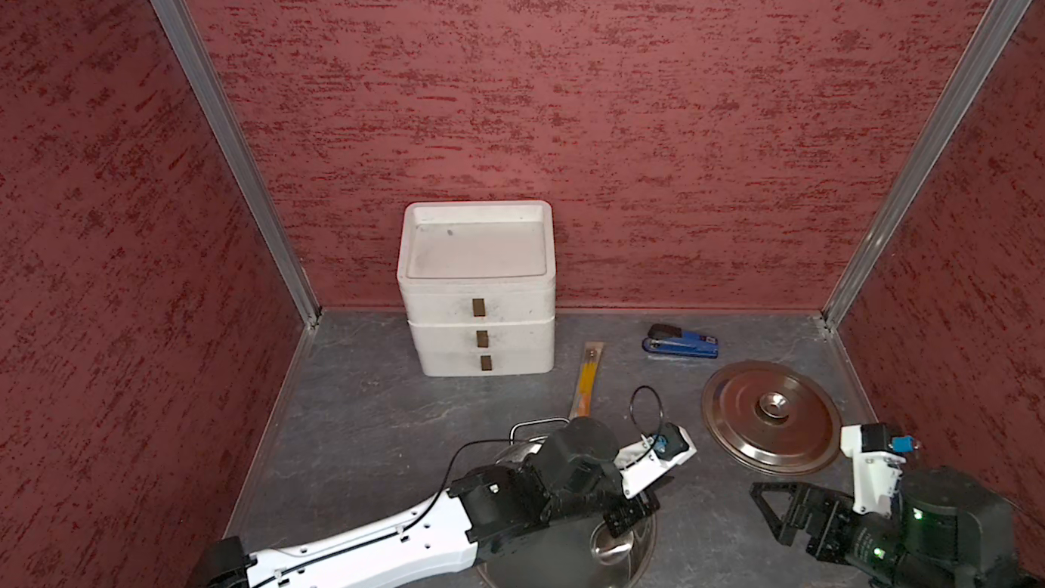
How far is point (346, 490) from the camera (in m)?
0.96
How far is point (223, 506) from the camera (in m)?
0.95
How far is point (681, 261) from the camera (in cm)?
116.7
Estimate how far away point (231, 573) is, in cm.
42.0
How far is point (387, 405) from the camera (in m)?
1.07
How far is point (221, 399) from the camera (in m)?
0.94
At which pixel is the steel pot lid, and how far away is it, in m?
(773, 418), 1.038 m
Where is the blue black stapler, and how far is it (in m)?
(672, 341), 1.149 m
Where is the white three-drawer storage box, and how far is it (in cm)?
(477, 280), 93.1 cm
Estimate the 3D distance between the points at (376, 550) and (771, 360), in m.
0.94
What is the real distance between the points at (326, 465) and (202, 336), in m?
0.30
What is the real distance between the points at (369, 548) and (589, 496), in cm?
22.8
